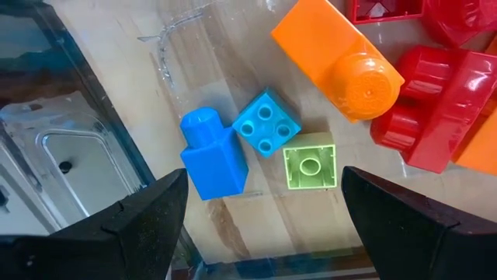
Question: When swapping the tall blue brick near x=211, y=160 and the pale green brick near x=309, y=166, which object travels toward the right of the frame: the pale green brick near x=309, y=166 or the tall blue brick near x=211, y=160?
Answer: The tall blue brick.

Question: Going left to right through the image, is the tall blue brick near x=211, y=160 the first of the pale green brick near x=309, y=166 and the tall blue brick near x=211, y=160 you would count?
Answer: Yes.

